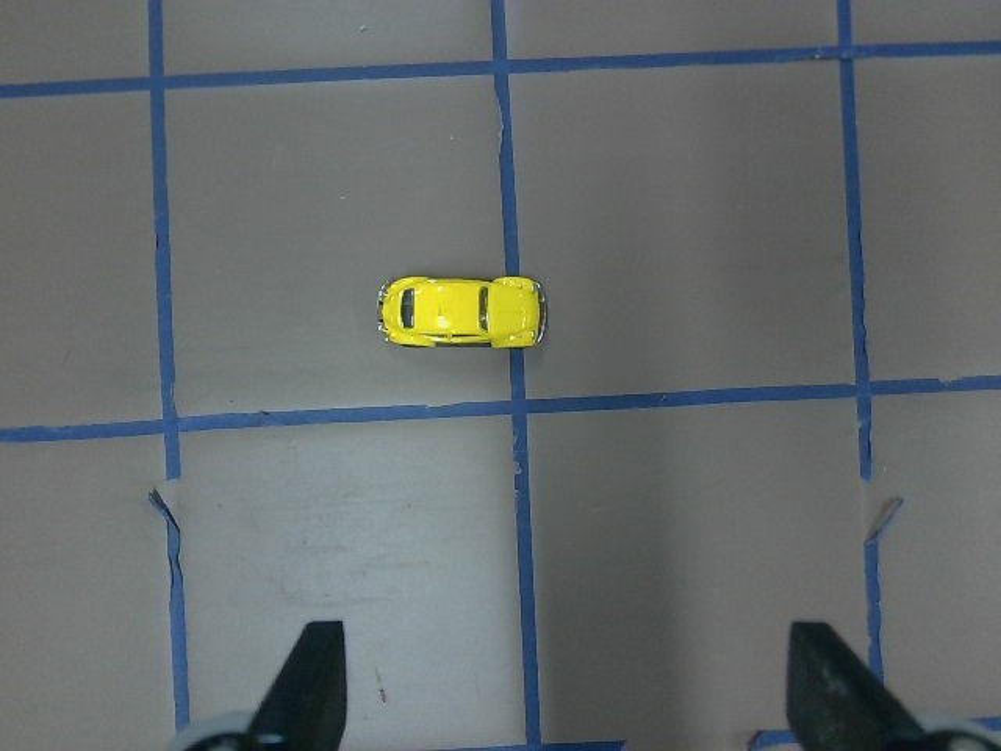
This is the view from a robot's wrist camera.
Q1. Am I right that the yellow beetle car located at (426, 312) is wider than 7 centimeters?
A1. No

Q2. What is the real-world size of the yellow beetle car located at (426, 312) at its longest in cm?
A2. Around 11.2 centimeters

